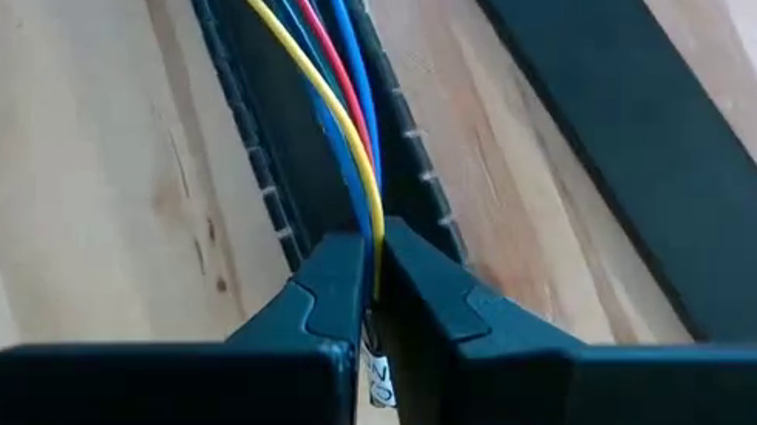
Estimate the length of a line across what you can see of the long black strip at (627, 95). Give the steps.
Physical size: about 5.5 cm
Opposite edges: (566, 135), (681, 60)
Size in the image = sqrt((681 - 566)^2 + (135 - 60)^2) = 137 px
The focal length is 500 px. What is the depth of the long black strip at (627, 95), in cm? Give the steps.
Distance from the camera = focal length * physical size / size in the image = 500 * 5.5 / 137 = 20.1 cm
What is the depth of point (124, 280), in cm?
20.0
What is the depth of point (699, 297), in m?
0.185
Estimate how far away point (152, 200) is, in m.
0.202
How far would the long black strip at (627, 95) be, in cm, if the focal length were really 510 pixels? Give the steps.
Distance from the camera = focal length * physical size / size in the image = 510 * 5.5 / 137 = 20.5 cm
